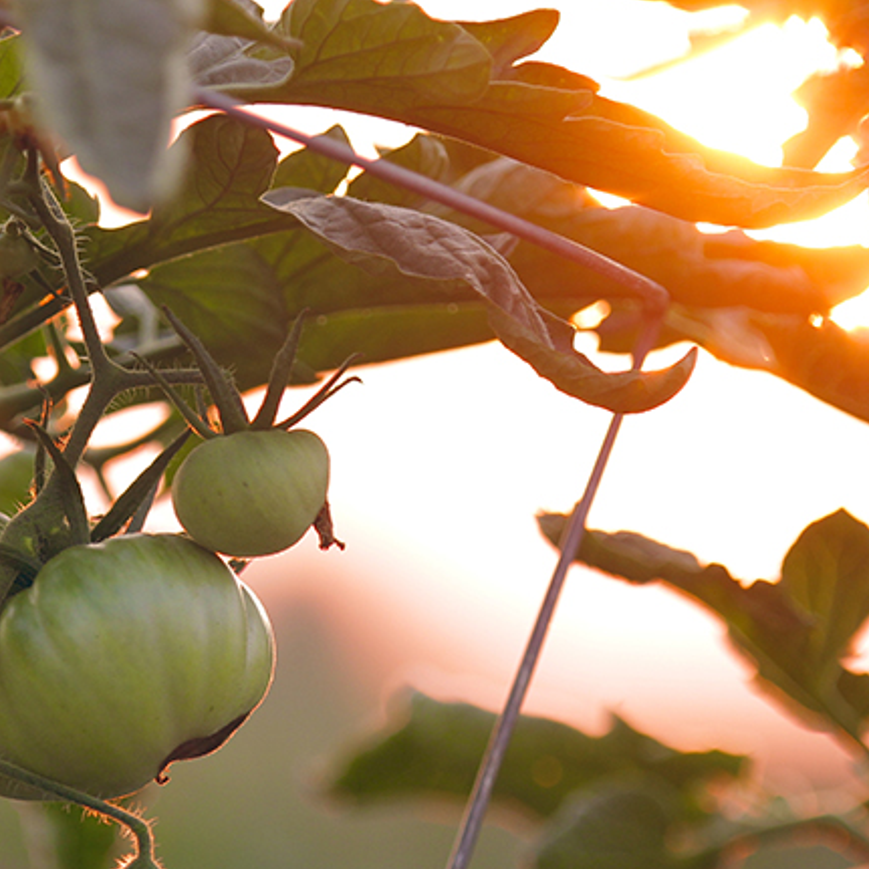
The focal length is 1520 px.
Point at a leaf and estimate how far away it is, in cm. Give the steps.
Pixel: (482, 279)
Opposite edges: (269, 194), (664, 400)
Apparent size = √((664 − 269)² + (400 − 194)²) = 445 px
True size ≈ 8.6 cm
Distance = focal length × true size / apparent size = 1520 × 8.6 / 445 = 29.4 cm
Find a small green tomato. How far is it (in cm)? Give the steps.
Pixel: (253, 490)
Opposite edges: (176, 513), (331, 464)
Apparent size = √((331 − 176)² + (513 − 464)²) = 163 px
True size ≈ 3.3 cm
Distance = focal length × true size / apparent size = 1520 × 3.3 / 163 = 30.8 cm
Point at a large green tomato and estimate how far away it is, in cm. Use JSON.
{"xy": [85, 656], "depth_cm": 29.6}
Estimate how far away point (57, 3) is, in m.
0.196
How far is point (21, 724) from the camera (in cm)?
29.7
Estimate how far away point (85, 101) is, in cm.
19.0
